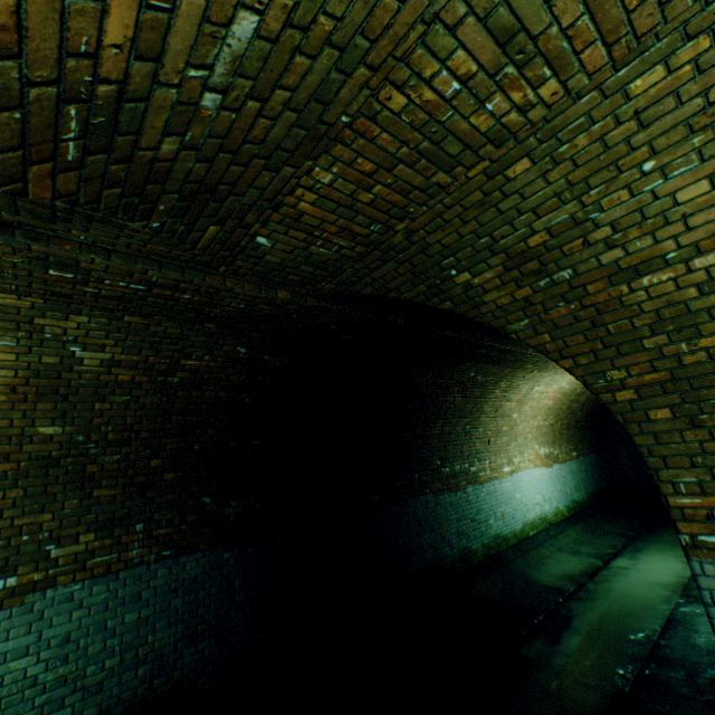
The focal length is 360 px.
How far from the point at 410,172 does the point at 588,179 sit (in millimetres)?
1056

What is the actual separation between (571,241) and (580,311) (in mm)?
589

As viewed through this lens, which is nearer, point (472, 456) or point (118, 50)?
point (118, 50)

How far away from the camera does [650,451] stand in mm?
2791

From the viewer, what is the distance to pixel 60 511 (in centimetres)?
382

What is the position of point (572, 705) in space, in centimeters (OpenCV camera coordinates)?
(270, 436, 448)

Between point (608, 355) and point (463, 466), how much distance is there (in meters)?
6.36

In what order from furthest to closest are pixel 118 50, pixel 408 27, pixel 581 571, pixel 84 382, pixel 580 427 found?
pixel 580 427, pixel 581 571, pixel 84 382, pixel 408 27, pixel 118 50

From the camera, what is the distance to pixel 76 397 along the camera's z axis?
371 centimetres

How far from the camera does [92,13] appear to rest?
34.7 inches

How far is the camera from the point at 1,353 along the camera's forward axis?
10.4 ft

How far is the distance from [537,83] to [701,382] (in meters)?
2.31

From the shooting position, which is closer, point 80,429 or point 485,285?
point 485,285

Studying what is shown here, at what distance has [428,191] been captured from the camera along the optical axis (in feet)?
7.50

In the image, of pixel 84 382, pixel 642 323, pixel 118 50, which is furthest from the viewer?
pixel 84 382

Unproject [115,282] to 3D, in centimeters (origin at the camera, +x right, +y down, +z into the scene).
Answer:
(-180, -56, 266)

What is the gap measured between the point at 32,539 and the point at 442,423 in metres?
6.85

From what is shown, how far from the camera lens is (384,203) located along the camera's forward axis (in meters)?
2.35

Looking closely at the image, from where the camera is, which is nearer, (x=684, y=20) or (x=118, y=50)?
(x=118, y=50)

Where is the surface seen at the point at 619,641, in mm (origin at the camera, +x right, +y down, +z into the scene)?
(4165, 4520, 5684)

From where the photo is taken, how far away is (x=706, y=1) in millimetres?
1416

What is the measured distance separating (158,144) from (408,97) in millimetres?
1119

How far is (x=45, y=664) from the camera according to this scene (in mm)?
3510
